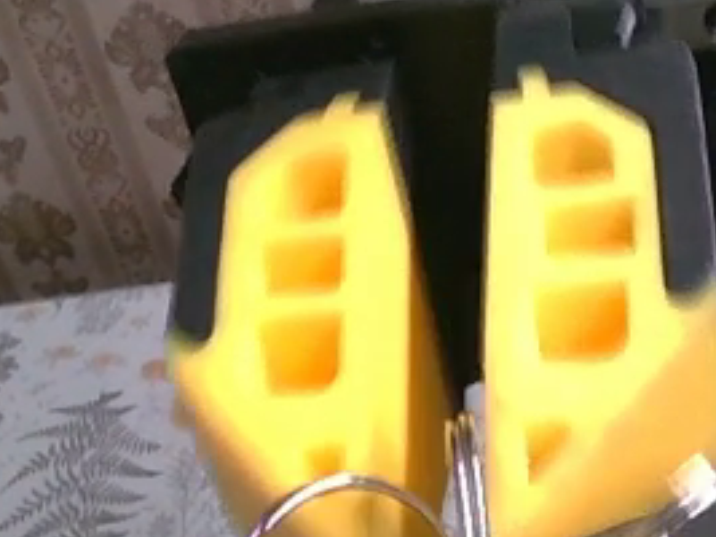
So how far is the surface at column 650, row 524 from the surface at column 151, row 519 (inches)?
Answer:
21.5 in
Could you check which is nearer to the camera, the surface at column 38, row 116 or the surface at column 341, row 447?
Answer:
the surface at column 341, row 447
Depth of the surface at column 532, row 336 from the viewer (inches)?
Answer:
4.3 in
